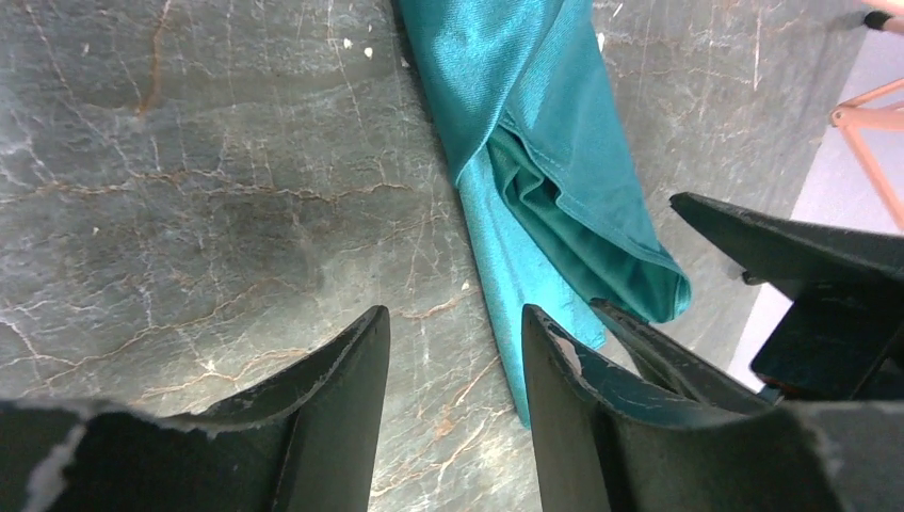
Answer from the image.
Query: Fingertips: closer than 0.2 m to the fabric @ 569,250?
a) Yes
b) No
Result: a
